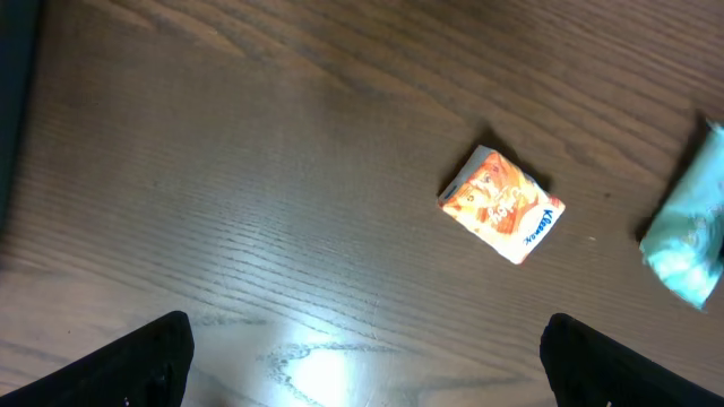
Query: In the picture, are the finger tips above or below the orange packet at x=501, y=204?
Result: Below.
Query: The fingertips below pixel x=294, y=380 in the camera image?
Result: No.
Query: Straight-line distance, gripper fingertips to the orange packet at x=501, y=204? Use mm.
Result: Around 182 millimetres.
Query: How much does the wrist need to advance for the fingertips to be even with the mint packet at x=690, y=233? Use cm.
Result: Around 17.1 centimetres.
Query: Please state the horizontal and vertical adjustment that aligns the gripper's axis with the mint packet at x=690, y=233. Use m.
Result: Right: 0.250 metres, down: 0.071 metres.
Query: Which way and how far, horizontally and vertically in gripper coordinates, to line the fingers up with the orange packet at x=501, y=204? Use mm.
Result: Right: 92 millimetres, down: 37 millimetres.
